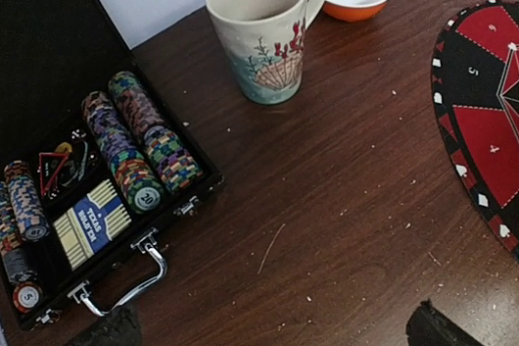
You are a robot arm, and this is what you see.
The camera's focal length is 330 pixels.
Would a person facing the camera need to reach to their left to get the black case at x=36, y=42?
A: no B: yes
A
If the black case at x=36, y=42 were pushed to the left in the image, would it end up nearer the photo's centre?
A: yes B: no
B
